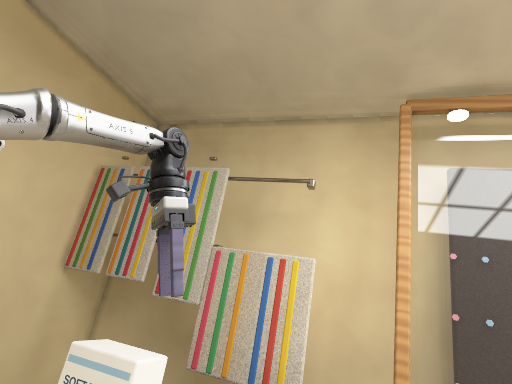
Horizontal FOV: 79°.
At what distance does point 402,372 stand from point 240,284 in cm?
78.8

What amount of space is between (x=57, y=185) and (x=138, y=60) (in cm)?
93.6

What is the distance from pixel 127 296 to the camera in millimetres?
2201

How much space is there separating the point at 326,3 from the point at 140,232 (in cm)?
156.3

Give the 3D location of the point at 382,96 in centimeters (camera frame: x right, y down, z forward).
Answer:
(78.1, -58.9, 191.3)

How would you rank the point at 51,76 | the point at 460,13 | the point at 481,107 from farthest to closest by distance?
the point at 51,76 > the point at 481,107 > the point at 460,13

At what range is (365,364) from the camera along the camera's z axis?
5.256ft

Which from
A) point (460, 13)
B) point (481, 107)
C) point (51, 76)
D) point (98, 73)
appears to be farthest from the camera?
point (98, 73)

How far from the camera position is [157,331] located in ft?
6.664

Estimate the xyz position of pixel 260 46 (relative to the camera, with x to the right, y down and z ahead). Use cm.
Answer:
(2.5, -80.3, 171.0)

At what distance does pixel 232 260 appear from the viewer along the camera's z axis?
1603 mm

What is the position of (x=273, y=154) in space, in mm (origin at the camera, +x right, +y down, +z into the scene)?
(127, -273, 2256)

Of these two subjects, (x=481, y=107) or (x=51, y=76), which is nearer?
(x=481, y=107)

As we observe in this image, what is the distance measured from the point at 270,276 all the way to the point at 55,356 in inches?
60.52

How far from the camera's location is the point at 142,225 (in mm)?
1877

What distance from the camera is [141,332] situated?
2064 millimetres

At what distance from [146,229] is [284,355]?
1044 millimetres

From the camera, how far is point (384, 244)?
1.789m

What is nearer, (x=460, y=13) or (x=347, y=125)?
(x=460, y=13)

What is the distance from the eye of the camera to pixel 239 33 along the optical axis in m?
1.652

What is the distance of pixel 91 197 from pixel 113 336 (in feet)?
3.152

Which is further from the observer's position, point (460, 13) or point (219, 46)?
point (219, 46)

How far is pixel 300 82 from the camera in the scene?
192.4 cm
